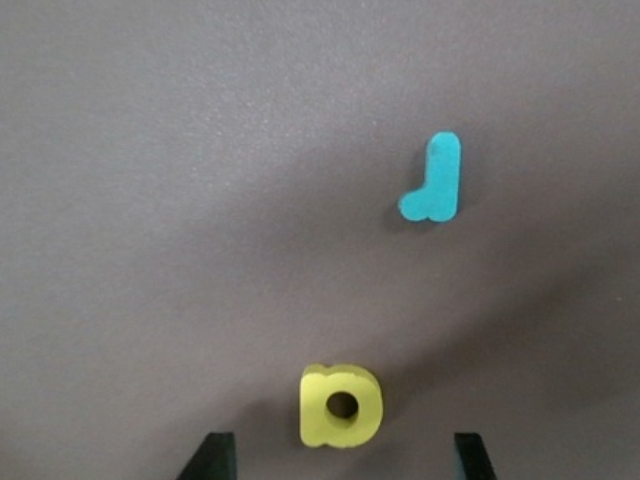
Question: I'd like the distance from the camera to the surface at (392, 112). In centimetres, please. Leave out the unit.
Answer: 16.3

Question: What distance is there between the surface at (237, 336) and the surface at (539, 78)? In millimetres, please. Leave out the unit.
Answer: 118

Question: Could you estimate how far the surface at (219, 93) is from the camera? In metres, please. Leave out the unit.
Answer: 0.167

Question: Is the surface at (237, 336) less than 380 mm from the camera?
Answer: Yes.

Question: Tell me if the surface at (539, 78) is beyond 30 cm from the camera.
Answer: No.

